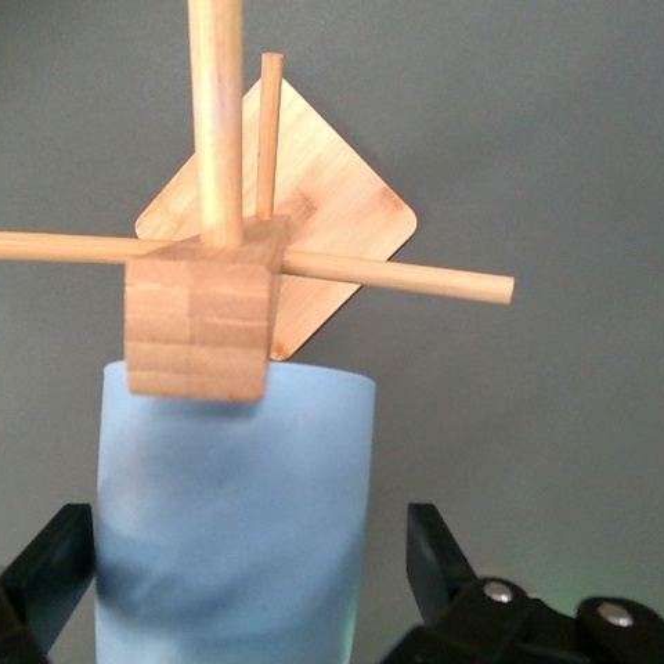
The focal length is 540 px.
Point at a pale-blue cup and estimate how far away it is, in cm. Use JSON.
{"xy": [233, 511], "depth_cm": 12.2}
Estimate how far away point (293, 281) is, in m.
0.42
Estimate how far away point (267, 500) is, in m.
0.12
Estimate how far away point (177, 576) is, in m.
0.12
